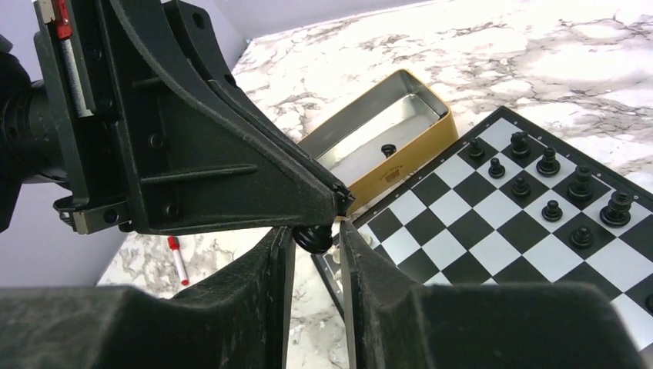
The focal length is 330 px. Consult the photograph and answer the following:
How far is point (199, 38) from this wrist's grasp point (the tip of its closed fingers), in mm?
101

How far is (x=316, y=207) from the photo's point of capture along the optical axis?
128 millimetres

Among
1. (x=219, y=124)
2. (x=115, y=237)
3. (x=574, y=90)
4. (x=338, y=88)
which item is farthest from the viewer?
(x=115, y=237)

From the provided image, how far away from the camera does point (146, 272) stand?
56.5cm

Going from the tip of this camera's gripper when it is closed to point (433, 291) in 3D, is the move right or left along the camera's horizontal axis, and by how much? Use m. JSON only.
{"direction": "right", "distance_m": 0.016}

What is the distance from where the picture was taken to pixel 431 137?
0.377 meters

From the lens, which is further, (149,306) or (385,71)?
(385,71)

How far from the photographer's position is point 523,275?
0.937 ft

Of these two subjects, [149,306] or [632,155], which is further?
[632,155]

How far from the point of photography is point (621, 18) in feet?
1.243

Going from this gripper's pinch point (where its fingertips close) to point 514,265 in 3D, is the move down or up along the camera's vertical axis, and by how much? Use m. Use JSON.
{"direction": "down", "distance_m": 0.051}

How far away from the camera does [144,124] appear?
0.134 meters

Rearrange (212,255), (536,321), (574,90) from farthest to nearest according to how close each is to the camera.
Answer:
(212,255) > (574,90) > (536,321)

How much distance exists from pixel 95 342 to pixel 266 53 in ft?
2.603

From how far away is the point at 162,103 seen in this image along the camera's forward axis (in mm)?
138

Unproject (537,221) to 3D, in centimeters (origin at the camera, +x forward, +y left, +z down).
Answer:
(30.1, -19.0, 3.1)

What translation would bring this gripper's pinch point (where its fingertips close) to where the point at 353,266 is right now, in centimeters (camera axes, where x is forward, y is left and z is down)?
(-5.8, -1.2, 0.3)

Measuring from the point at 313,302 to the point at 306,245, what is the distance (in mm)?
275

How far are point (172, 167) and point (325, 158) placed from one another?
35.3 centimetres

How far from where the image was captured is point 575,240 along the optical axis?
276mm

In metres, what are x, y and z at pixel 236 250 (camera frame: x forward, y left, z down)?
(0.486, 0.133, 0.093)

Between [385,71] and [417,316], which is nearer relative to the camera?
[417,316]

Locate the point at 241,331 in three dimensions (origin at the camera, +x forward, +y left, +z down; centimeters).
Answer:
(6.2, 1.6, 2.7)

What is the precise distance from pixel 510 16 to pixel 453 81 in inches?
4.98

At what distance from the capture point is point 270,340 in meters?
0.090

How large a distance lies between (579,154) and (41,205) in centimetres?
79.3

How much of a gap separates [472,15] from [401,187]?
0.308 meters
